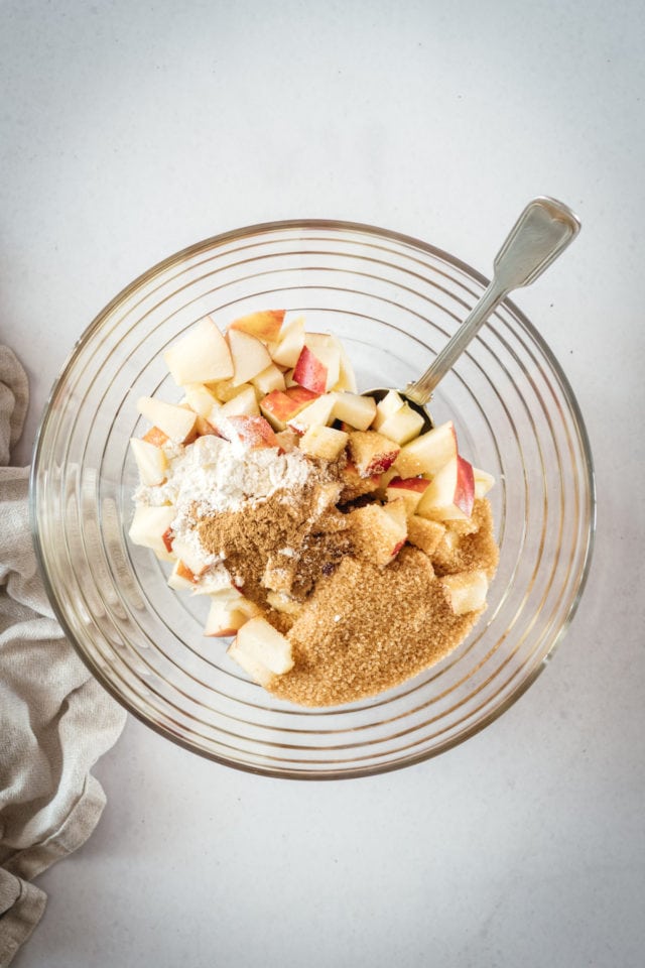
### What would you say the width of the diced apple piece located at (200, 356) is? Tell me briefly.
2.6 cm or so.

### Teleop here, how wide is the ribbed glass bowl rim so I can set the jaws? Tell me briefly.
Something like 23.8 cm.

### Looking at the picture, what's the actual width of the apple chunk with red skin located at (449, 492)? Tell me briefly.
Roughly 2.7 cm.

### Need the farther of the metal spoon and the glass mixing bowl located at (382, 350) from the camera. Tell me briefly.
The glass mixing bowl is deeper.

